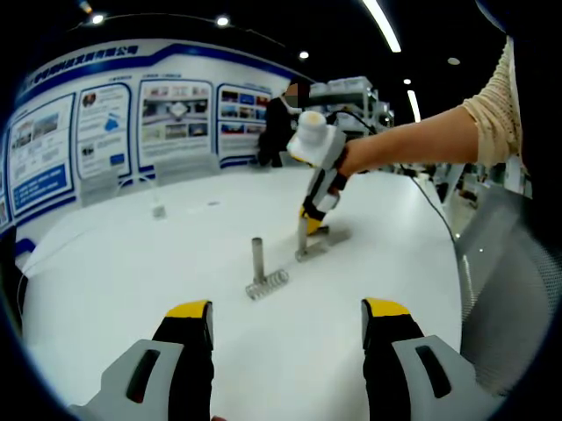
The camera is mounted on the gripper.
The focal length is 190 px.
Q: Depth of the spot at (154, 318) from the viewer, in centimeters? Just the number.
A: 13.9
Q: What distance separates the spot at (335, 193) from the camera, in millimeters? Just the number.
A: 272
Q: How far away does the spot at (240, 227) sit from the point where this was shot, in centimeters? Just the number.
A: 36.4
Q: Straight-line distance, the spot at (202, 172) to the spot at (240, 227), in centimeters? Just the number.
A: 90.4
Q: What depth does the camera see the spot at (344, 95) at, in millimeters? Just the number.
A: 2110
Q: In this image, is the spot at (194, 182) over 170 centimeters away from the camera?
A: No.
